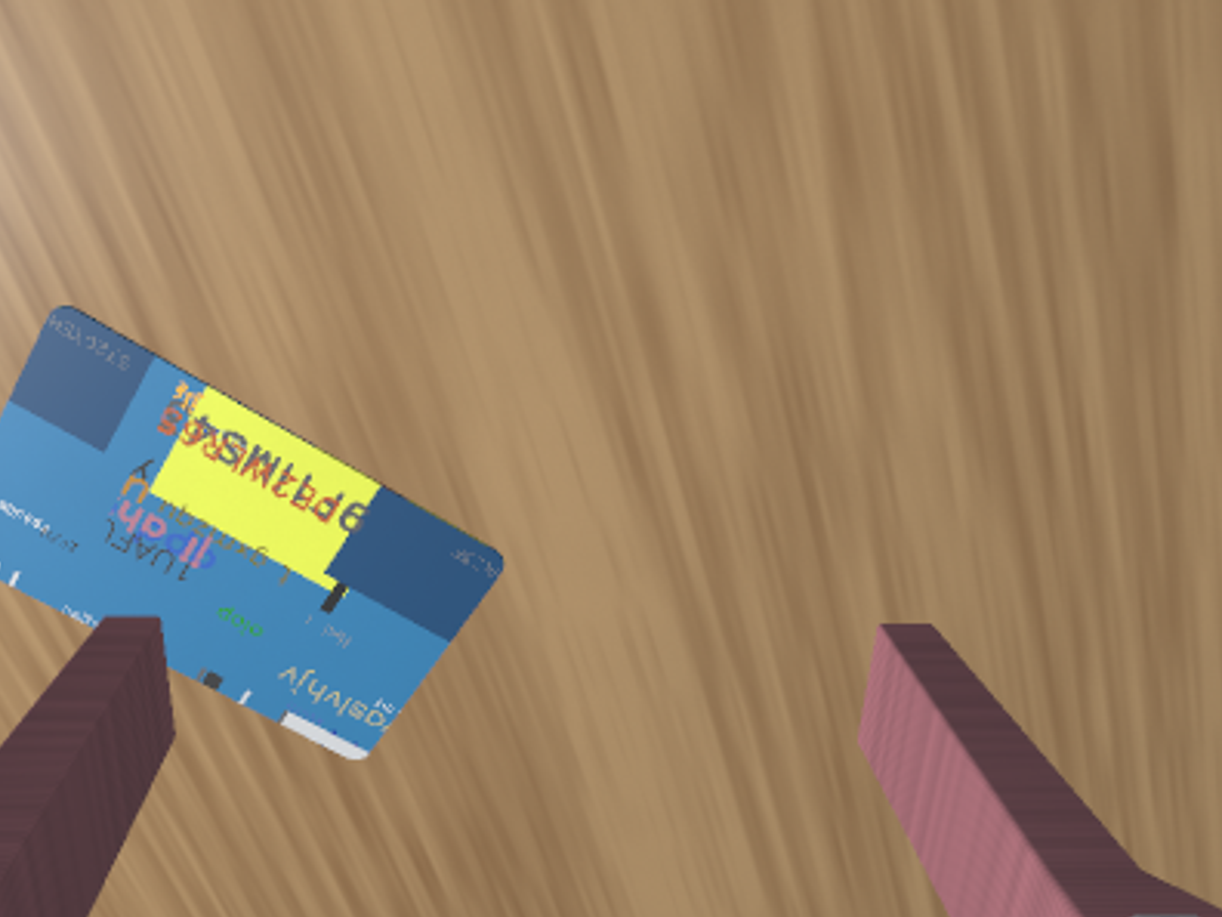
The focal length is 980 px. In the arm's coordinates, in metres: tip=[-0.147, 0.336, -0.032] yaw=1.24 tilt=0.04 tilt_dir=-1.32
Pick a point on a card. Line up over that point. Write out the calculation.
Card: at (217, 535)
Going straight down, the gripper lands at: (524, 528)
Error right in the image ~ -0.054 m
Error up in the image ~ -0.003 m
Image right, in the arm's axes = (cos(yaw), sin(yaw)) = (cos(1.24), sin(1.24)) = (0.325, 0.946)
Image up, in the arm's axes = (-sin(yaw), cos(yaw)) = (-0.946, 0.325)
Move = error right * image right + error up * image up = -0.054 * (0.325, 0.946) + (-0.003) * (-0.946, 0.325) = (-0.015, -0.052) m
New position = tip + move = (-0.147, 0.336) + (-0.015, -0.052) = (-0.162, 0.284) m
Length of the move = sqrt((-0.015)**2 + (-0.052)**2) = 0.054 m
Lined up to begin with (within 0.02 m)? 0.054 >= 0.02, so no
